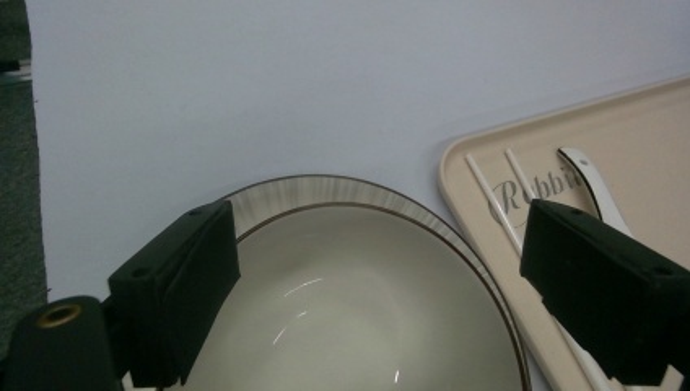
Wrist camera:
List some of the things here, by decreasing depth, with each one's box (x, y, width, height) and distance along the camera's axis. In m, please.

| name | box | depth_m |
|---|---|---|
| beige plastic tray | [439, 77, 251, 314] | 0.284 |
| white ceramic bowl | [184, 176, 345, 215] | 0.187 |

